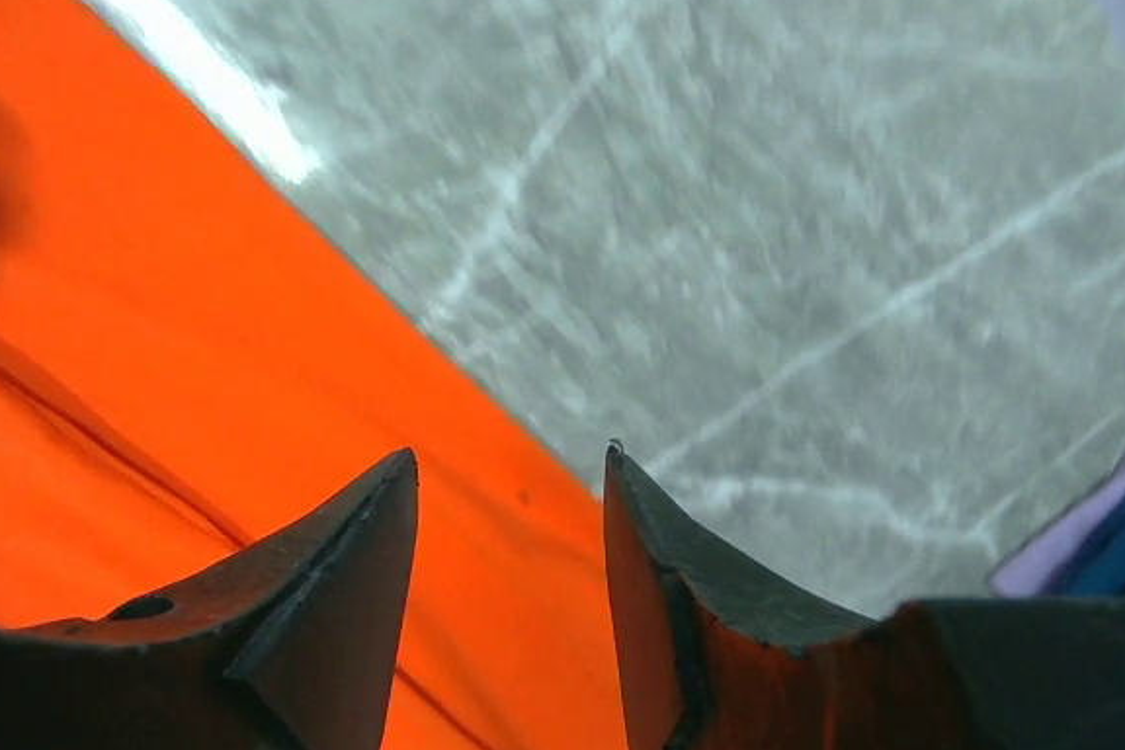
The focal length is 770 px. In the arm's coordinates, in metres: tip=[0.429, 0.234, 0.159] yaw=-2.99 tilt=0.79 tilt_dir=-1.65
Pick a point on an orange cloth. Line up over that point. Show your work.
Orange cloth: at (149, 368)
Where the gripper would land: (437, 382)
Error right in the picture ~ -0.099 m
Error up in the picture ~ 0.008 m
Picture right, in the arm's axes = (cos(yaw), sin(yaw)) = (cos(-2.99), sin(-2.99)) = (-0.989, -0.151)
Picture up, in the arm's axes = (-sin(yaw), cos(yaw)) = (0.151, -0.989)
Move = error right * picture right + error up * picture up = -0.099 * (-0.989, -0.151) + 0.008 * (0.151, -0.989) = (0.099, 0.007) m
New position = tip + move = (0.429, 0.234) + (0.099, 0.007) = (0.528, 0.241) m
Length of the move = sqrt(0.099**2 + 0.007**2) = 0.099 m
Lined up before moving (within 0.02 m)? 0.099 >= 0.02, so no
